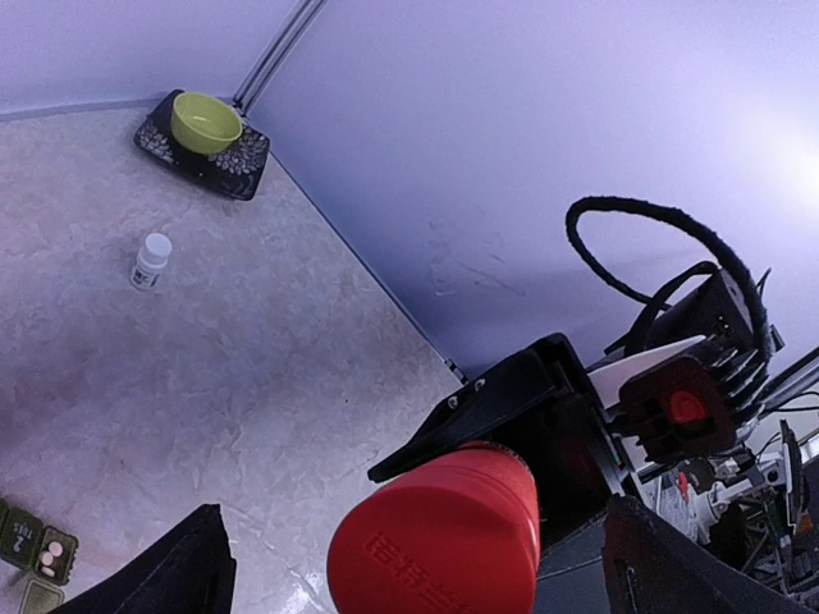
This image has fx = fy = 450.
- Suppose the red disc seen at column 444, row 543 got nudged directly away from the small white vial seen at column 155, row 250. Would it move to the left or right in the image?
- Right.
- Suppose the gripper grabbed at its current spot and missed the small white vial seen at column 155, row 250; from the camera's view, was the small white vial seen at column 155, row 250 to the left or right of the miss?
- Left.
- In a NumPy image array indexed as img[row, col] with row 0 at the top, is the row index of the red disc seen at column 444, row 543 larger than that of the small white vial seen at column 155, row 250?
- Yes.
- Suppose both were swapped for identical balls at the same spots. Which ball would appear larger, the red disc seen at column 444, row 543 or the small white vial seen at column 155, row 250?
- The red disc.
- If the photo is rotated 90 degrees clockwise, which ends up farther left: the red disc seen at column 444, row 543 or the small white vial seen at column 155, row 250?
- The red disc.
